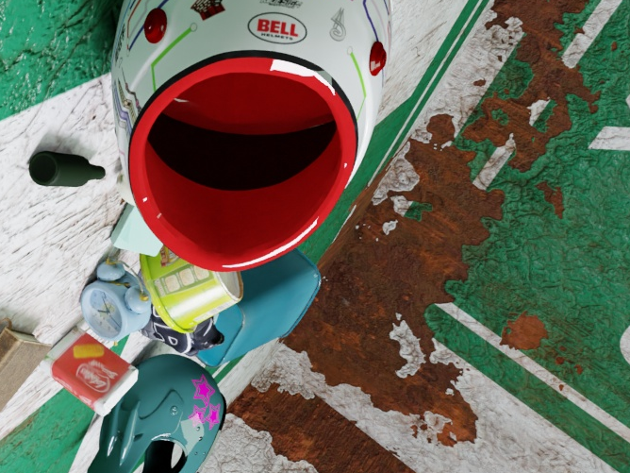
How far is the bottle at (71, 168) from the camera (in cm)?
83.8
